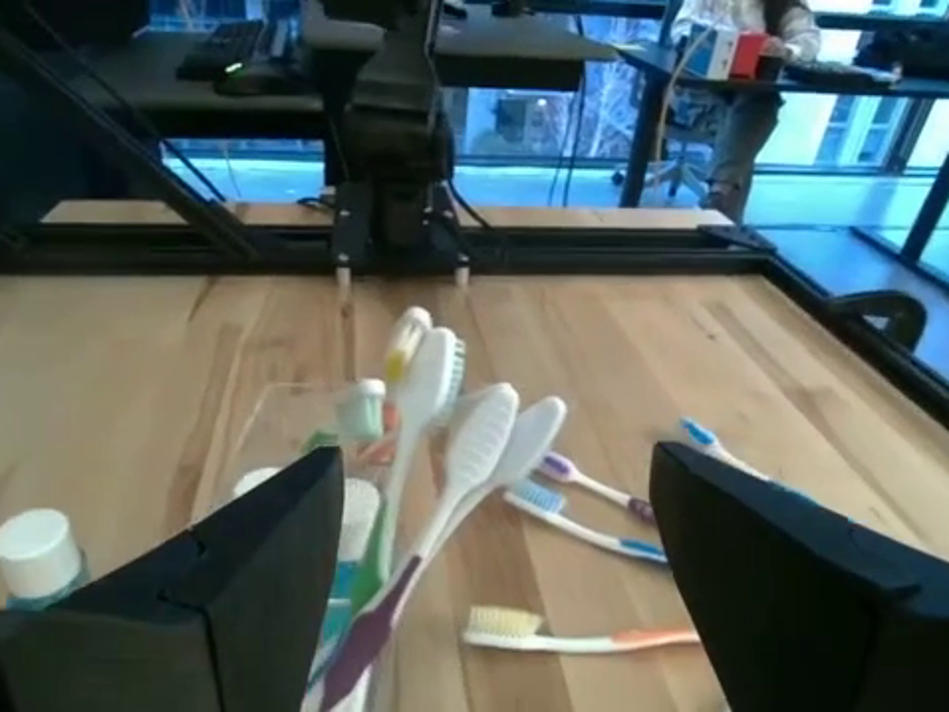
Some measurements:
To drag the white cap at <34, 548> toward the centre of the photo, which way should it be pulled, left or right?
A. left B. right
B
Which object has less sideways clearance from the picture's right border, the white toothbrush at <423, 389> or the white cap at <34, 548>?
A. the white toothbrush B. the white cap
A
